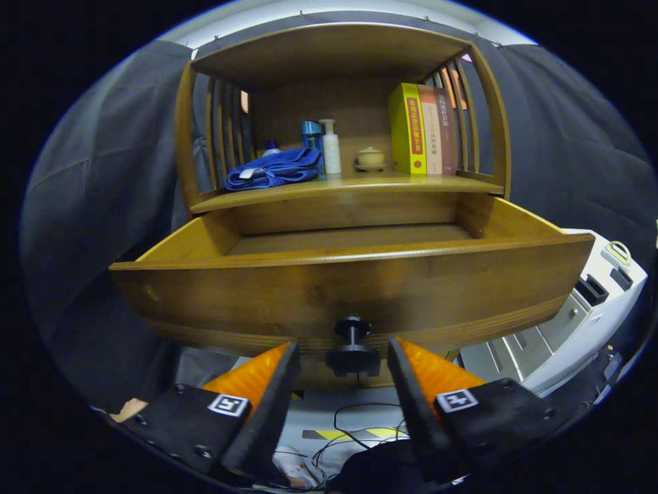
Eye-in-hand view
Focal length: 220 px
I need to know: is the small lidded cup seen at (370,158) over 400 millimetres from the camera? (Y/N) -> Y
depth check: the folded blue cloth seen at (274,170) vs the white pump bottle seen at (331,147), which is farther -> The white pump bottle
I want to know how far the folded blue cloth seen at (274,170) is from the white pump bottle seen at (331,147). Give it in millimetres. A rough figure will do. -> Approximately 235 millimetres
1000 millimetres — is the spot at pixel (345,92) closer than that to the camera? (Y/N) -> Y
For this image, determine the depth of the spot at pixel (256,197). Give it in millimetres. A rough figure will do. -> Approximately 331 millimetres
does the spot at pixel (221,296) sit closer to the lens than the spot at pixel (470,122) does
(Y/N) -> Y
